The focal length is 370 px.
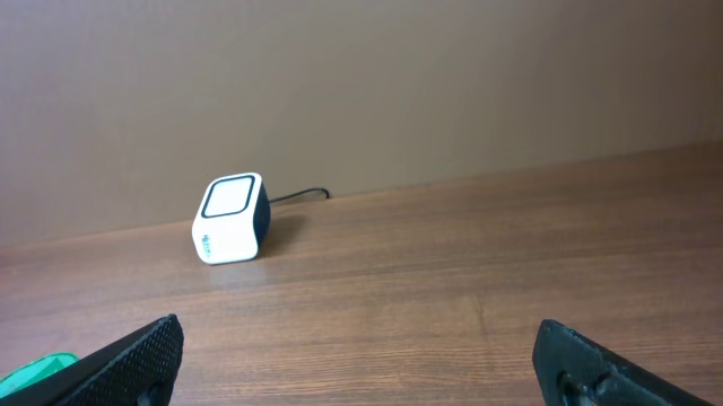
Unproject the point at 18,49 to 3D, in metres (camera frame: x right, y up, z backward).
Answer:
(-0.527, 0.237, -0.565)

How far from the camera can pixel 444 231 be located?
0.475 metres

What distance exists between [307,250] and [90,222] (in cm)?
49.6

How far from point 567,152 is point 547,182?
0.273ft

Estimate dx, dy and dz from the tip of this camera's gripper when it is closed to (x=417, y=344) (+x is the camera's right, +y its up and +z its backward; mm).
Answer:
(52, -91, -226)

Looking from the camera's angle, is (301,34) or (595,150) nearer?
(301,34)

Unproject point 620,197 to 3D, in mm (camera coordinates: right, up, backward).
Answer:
(336, 5, -464)

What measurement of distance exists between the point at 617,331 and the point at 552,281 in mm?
72

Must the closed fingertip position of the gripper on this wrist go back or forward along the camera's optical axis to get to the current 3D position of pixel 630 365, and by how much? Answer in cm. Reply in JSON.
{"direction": "back", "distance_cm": 2.7}

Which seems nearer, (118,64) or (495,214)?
(495,214)

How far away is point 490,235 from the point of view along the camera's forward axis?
0.449 meters

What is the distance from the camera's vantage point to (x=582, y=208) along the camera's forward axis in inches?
18.12

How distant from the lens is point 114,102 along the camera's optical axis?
0.594 meters

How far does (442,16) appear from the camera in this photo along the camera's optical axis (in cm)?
50.6

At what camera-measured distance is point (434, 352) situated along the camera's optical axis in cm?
30.9

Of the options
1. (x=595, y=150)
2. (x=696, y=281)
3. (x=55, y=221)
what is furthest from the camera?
(x=55, y=221)

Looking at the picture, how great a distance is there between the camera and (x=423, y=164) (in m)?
0.607

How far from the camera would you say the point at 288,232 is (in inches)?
22.02

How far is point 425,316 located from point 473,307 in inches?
1.83

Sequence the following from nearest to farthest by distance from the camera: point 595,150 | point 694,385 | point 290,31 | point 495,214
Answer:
1. point 694,385
2. point 495,214
3. point 290,31
4. point 595,150

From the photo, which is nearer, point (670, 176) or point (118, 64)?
point (670, 176)

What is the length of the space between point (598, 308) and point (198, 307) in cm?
41.6

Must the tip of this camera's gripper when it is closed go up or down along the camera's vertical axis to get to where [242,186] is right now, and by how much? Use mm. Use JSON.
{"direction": "up", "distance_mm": 57}

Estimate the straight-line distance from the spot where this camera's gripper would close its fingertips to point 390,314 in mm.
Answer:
278

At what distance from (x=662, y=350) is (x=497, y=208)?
0.847ft

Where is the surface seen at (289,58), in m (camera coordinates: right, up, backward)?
(-0.102, 0.215, -0.546)

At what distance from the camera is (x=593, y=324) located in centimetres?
30.2
